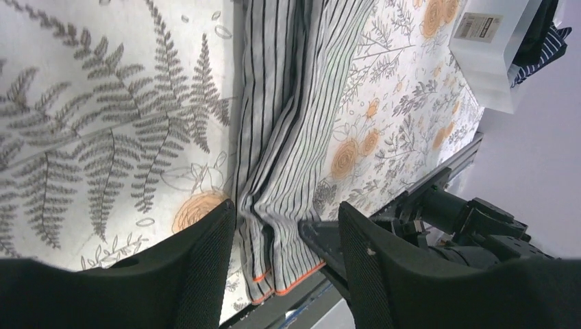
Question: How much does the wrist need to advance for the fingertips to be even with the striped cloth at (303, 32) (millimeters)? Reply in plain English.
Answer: Along where the gripper points, the separation between its tips and the striped cloth at (303, 32) is 82 mm.

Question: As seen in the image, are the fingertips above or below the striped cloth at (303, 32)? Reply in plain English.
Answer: In the image, the fingertips are below the striped cloth at (303, 32).

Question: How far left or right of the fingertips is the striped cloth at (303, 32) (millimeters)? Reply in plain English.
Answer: Laterally, the striped cloth at (303, 32) lies away from the gripper tips by 9 mm right.

